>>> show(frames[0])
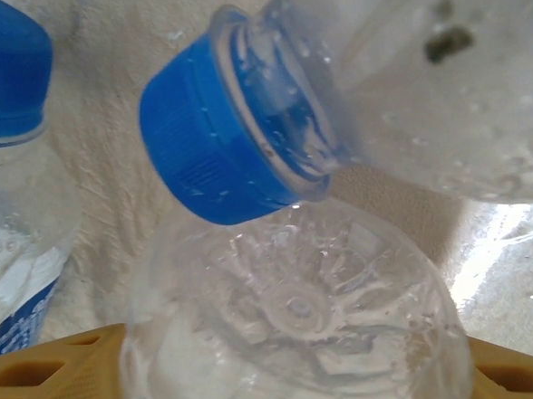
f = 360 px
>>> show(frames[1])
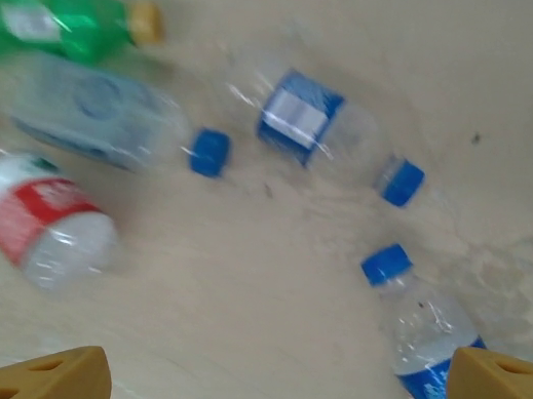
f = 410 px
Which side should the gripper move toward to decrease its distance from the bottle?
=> right
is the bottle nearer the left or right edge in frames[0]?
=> left
